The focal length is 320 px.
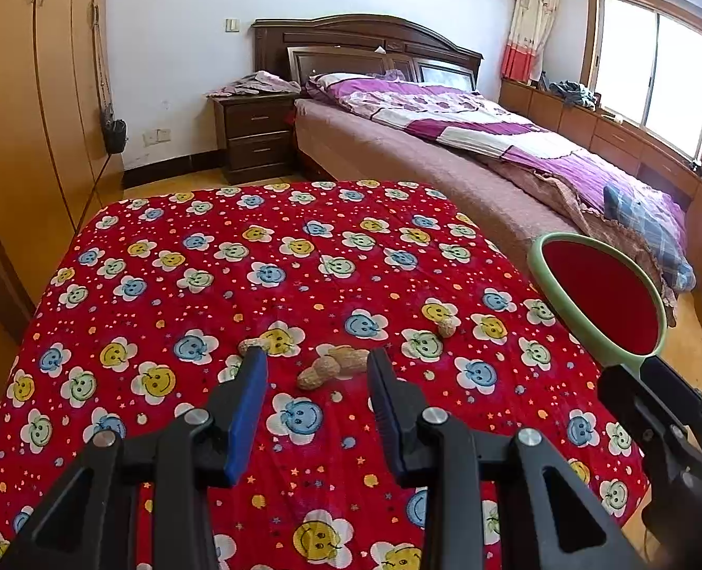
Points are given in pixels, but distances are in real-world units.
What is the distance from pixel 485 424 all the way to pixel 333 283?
0.189m

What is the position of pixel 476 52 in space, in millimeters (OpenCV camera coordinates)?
(1235, -2132, 2265)

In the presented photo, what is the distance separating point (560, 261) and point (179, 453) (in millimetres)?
524

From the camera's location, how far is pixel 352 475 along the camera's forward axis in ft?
0.581

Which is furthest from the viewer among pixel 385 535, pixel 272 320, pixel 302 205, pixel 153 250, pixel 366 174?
pixel 366 174

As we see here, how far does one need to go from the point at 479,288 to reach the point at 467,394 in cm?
13.3

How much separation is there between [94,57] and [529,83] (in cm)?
360.3

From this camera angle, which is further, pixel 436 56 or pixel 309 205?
pixel 436 56

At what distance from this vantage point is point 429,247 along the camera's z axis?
1.243ft

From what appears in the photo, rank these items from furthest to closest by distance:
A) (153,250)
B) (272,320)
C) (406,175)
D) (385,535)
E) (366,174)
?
(366,174) > (406,175) > (153,250) > (272,320) > (385,535)

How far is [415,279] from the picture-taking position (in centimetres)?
32.9

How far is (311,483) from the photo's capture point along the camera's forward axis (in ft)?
0.557

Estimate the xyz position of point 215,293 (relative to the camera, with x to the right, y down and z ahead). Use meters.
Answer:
(-0.126, 0.009, 0.284)

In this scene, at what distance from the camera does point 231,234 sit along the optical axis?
357 mm

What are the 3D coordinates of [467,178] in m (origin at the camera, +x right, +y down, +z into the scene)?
(0.359, -0.318, 0.899)

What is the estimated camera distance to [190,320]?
255 millimetres

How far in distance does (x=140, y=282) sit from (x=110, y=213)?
0.659 feet

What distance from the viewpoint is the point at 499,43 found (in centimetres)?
234.4

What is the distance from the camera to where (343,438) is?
0.196 metres

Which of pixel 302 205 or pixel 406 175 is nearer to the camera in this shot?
pixel 302 205

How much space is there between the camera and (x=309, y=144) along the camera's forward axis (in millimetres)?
1561

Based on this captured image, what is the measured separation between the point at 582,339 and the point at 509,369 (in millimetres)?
108

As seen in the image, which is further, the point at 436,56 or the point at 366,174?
the point at 436,56
